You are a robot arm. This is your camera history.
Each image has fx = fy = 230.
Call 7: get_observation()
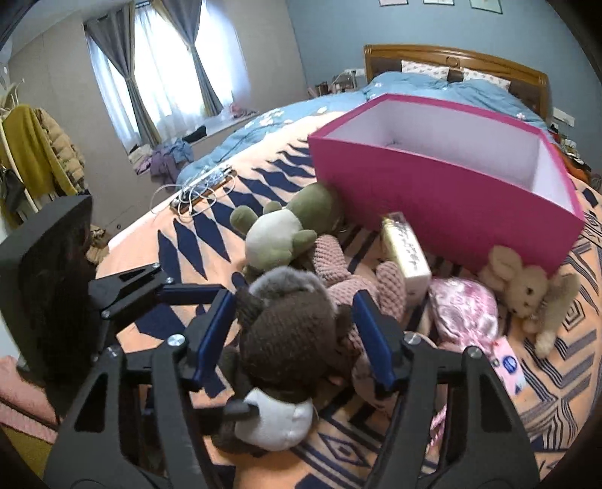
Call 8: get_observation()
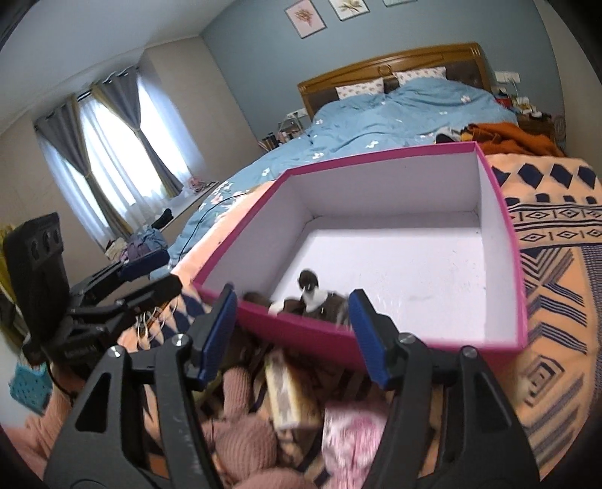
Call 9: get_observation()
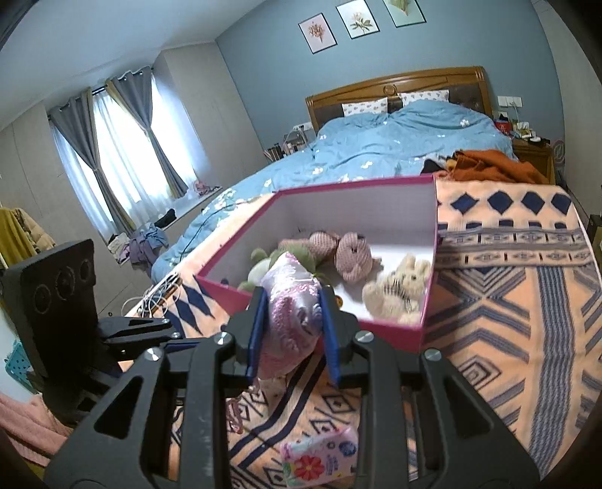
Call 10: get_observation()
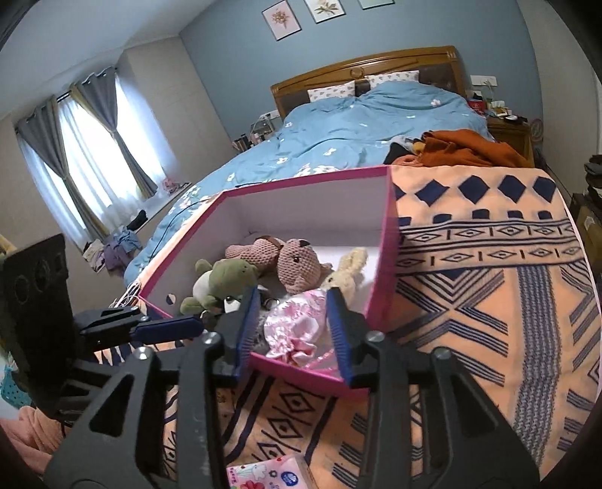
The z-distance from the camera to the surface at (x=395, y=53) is 1.272 m.
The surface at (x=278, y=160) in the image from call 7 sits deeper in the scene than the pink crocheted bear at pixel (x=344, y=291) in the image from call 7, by 0.293 m.
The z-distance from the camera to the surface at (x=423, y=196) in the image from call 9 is 0.299 m.
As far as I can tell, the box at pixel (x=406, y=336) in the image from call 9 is 0.142 m from the camera.
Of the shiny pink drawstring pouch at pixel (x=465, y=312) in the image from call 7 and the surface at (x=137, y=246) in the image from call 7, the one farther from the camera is the surface at (x=137, y=246) in the image from call 7.
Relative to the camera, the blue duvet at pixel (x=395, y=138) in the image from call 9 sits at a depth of 1.169 m.
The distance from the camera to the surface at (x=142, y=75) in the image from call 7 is 1.522 m.
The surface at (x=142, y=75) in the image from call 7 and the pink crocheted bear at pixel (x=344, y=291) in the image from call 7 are 2.619 m apart.
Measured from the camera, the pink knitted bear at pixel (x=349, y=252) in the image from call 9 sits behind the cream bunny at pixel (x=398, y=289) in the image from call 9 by 0.064 m.
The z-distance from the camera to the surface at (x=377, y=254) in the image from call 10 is 0.294 m.
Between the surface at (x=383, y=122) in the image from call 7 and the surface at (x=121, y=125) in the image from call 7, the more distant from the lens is the surface at (x=121, y=125) in the image from call 7.
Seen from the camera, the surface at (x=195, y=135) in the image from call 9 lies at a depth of 2.246 m.
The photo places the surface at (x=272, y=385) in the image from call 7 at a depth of 0.103 m.
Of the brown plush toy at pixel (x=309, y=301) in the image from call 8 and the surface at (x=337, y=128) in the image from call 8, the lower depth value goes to the brown plush toy at pixel (x=309, y=301) in the image from call 8.
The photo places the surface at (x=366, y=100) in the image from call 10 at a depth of 1.341 m.
